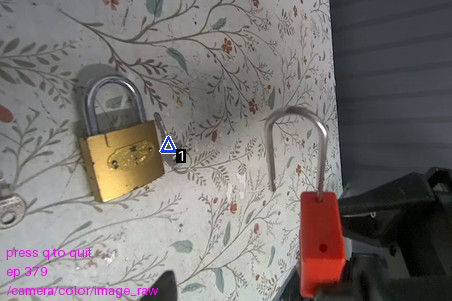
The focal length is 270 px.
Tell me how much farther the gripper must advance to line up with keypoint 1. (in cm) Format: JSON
{"value_cm": 13.2}
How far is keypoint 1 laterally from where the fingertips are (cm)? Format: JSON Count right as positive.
{"right_cm": -7.8}
